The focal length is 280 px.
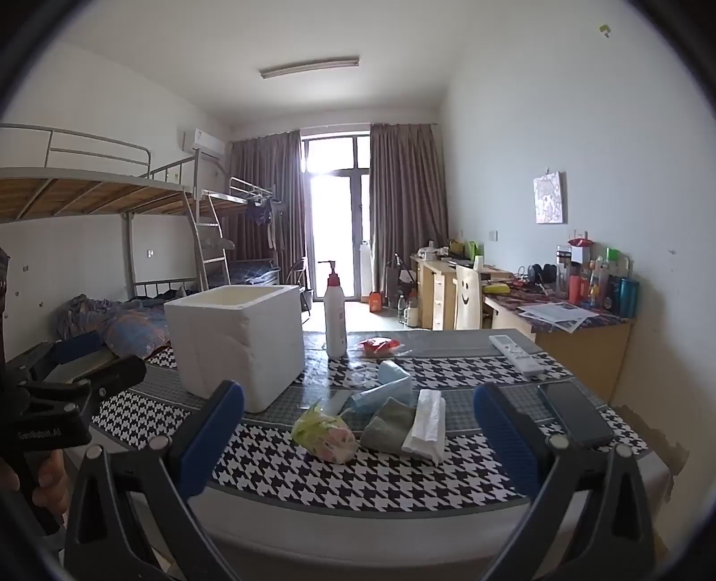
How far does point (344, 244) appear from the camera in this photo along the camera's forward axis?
414.3 centimetres

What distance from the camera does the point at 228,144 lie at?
12.007 feet

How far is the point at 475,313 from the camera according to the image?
1.182 metres

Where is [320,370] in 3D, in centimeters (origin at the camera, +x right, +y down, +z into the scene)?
(-7.3, 12.5, 51.0)

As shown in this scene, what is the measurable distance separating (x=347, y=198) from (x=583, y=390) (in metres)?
4.099

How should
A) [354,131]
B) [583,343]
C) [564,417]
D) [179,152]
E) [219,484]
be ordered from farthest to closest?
[354,131] > [179,152] > [583,343] > [564,417] > [219,484]

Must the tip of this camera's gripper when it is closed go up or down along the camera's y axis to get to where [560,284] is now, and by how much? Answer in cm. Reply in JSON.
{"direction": "up", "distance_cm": 13.3}

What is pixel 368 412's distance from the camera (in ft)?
1.221

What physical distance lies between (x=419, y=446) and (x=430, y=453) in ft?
0.049

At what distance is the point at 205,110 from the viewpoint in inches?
112.27

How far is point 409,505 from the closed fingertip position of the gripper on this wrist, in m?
0.183

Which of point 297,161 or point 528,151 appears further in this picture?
point 297,161

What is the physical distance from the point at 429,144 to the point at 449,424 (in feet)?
13.814

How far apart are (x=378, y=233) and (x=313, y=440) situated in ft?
12.425

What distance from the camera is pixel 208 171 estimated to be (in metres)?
3.329

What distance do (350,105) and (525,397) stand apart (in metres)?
4.423

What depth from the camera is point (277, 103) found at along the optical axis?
313.9 centimetres

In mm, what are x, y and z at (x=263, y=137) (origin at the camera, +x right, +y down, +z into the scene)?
(-1532, -2692, 3632)

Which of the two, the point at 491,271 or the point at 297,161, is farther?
the point at 297,161

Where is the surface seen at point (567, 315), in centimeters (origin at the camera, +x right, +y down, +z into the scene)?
(72.2, 3.9, 74.7)

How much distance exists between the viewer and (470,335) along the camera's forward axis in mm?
652

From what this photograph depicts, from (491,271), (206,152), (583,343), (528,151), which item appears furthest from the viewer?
(206,152)

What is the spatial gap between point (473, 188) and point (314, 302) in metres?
2.814

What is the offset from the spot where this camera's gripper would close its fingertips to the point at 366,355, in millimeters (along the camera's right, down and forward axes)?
(16, 71, 439)

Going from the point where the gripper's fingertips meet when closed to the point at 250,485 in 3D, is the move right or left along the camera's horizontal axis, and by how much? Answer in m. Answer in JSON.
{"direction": "left", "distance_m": 0.117}

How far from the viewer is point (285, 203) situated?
384.4 cm
